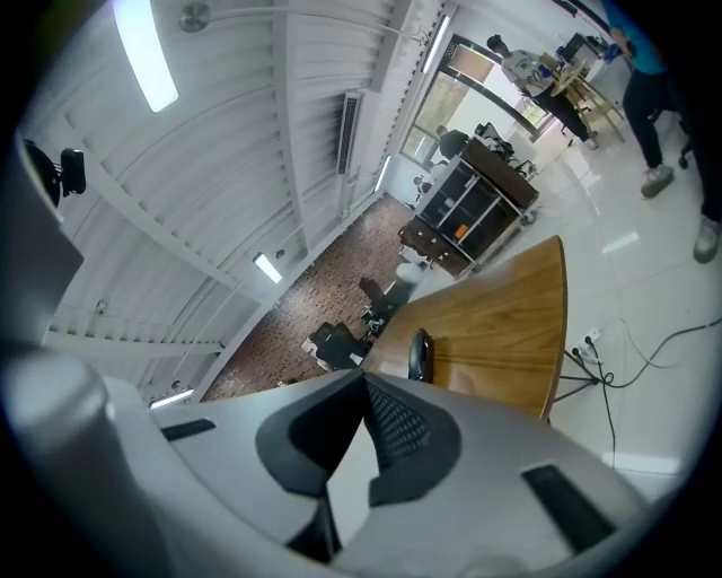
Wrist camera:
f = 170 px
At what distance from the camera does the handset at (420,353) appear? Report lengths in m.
It's 0.38 metres away.

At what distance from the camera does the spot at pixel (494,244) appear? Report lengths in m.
It's 1.40 metres away.

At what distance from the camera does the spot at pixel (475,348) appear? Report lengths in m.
It's 0.29 metres away.

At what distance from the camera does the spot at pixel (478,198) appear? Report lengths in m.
It's 1.52 metres away.

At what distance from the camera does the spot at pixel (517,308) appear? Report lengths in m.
It's 0.25 metres away.

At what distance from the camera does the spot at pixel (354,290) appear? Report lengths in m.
It's 3.70 metres away.

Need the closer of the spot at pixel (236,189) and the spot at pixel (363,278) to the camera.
The spot at pixel (236,189) is the nearer one.

